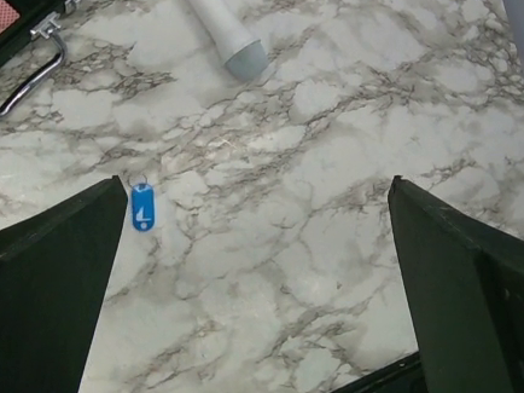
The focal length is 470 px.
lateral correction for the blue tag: Left
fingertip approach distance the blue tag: 7.2 inches
